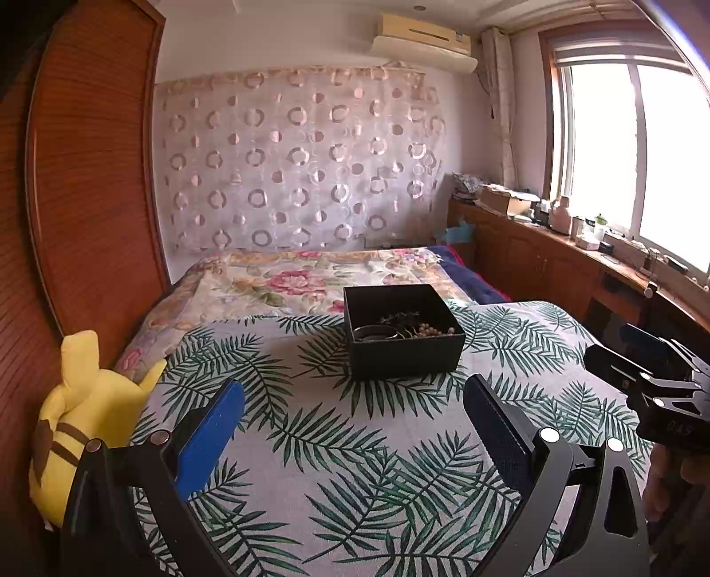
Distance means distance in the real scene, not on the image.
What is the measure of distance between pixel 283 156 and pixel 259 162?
189 millimetres

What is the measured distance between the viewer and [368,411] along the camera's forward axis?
26.2cm

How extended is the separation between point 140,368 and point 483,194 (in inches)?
86.98

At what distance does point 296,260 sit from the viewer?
4.600ft

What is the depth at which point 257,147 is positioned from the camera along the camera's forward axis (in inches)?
67.14

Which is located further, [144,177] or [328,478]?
[144,177]

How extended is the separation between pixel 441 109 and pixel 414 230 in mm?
1127

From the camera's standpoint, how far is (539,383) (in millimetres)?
278

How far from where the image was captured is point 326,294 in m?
1.075

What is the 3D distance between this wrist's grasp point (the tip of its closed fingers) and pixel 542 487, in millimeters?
100

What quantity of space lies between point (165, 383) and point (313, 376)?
0.194m

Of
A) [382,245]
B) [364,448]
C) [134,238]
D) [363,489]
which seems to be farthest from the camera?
[382,245]

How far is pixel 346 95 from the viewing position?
5.371 feet

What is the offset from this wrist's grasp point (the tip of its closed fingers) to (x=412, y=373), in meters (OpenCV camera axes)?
(0.065, 0.046, 0.171)

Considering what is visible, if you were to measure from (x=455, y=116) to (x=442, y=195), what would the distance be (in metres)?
0.743

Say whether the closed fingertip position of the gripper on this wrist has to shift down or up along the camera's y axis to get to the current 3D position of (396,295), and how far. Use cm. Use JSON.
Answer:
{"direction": "up", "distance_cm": 4.4}

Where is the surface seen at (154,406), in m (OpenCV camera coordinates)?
(-0.235, 0.122, 0.238)

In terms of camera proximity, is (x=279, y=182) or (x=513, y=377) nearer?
(x=513, y=377)

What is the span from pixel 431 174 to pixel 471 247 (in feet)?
2.307

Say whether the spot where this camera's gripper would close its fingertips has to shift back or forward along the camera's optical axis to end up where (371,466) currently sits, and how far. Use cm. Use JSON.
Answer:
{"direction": "forward", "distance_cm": 7.6}

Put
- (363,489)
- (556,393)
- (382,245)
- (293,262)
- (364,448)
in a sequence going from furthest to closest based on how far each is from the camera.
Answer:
(382,245), (293,262), (556,393), (364,448), (363,489)

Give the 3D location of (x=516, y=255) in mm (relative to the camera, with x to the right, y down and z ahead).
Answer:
(1037, -299, 1523)

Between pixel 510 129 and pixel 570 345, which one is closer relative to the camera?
pixel 570 345

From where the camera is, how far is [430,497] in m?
0.176

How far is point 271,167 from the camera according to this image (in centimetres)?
180.4

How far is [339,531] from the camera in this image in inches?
5.97

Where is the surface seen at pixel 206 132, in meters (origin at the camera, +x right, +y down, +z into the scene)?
(-1.125, -1.285, 1.539)
